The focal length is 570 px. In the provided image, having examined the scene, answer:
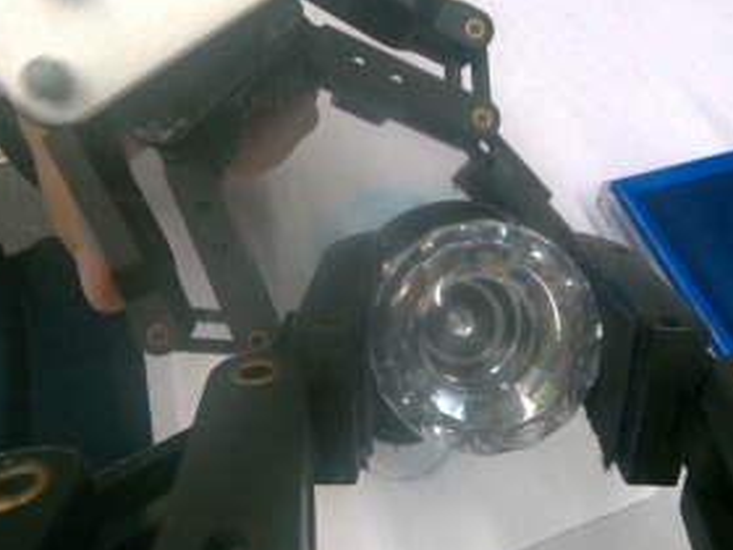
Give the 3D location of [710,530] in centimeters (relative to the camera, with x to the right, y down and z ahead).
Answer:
(4.1, 3.0, 6.3)

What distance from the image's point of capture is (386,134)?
277 millimetres

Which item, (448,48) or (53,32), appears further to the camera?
(448,48)

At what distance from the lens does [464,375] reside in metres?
0.08

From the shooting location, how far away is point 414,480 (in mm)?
192

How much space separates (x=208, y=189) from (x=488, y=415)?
0.08 metres

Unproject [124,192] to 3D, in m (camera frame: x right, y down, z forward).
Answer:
(-0.054, -0.019, 0.133)

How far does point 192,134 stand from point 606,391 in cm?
9.7

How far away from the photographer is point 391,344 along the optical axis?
0.279 feet

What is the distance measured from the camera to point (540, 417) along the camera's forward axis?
0.265ft

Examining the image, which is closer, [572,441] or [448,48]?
[448,48]

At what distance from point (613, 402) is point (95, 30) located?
3.46 inches

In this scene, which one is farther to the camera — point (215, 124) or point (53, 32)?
point (215, 124)

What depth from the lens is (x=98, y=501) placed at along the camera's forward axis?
0.215 ft

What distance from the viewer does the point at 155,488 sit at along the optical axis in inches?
2.74

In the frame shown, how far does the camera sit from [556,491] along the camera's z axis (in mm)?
185

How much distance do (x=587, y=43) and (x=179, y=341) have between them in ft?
0.91
